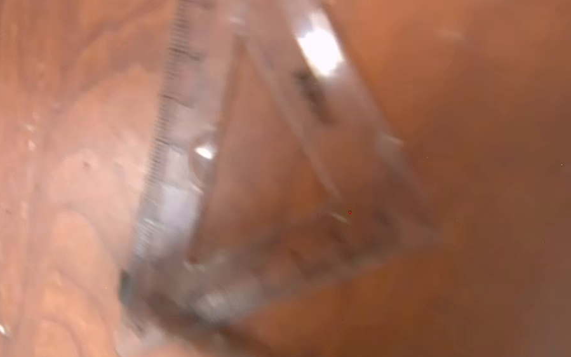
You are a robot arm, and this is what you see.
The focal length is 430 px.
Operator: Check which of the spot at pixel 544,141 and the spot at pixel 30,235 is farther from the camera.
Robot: the spot at pixel 30,235
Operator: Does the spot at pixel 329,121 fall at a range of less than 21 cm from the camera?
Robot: yes
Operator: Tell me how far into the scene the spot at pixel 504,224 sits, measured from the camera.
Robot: 9.3 cm
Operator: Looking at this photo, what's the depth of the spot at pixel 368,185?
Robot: 9.4 cm
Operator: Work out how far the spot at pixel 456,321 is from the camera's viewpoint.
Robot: 9.9 cm
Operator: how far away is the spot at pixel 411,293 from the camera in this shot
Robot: 9.9 cm
